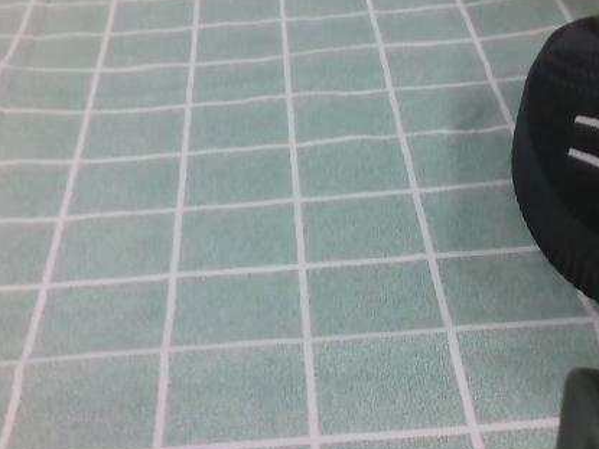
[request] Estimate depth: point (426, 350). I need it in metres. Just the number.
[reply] 0.285
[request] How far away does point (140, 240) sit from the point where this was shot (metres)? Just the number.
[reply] 0.338
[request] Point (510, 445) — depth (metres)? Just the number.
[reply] 0.255
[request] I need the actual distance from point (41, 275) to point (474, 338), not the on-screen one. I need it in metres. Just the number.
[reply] 0.160
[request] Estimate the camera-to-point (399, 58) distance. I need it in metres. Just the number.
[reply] 0.429
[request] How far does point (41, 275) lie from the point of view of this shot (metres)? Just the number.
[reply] 0.326
